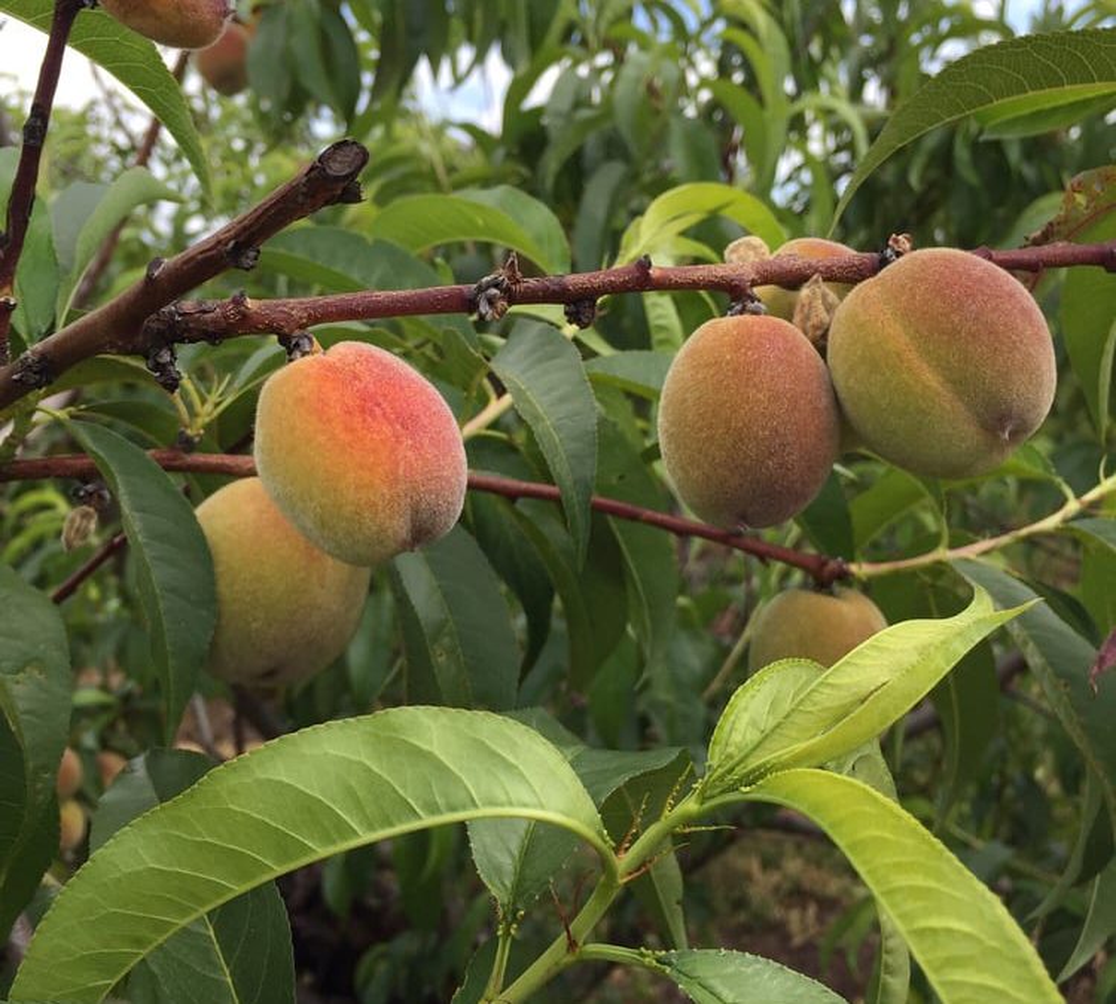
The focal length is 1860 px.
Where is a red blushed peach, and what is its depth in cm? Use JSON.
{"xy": [360, 452], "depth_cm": 38.5}
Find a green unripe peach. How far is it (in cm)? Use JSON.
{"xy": [942, 362], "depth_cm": 40.3}
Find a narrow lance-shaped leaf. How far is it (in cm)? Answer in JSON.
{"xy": [842, 695], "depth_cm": 32.8}
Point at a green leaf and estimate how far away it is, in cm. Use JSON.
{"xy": [161, 562], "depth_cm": 42.7}
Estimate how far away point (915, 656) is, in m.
0.325
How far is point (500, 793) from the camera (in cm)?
32.0
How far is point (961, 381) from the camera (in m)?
0.402
